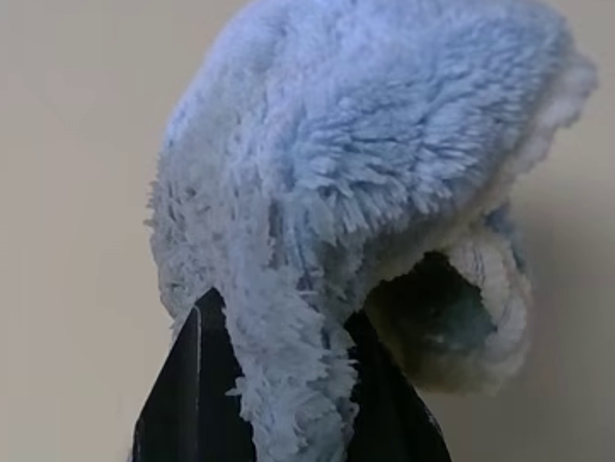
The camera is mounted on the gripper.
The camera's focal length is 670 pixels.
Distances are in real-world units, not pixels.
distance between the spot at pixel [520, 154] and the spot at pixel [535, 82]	1.1 cm
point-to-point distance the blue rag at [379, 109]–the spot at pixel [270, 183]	2.0 cm
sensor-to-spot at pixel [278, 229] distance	9.5 cm
